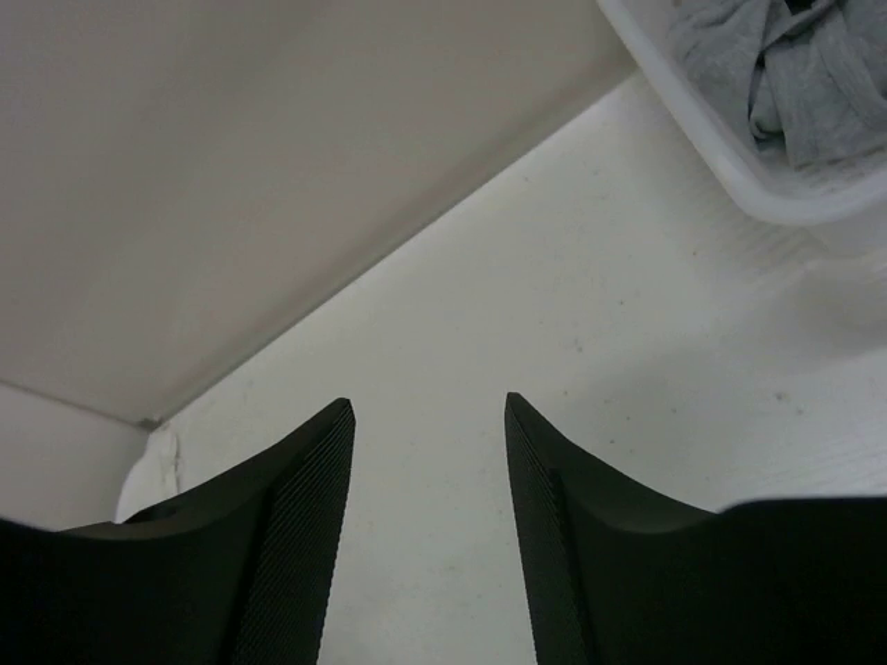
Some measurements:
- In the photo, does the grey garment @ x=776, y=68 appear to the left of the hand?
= no
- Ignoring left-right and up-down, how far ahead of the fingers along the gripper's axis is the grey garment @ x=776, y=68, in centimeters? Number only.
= 23.8
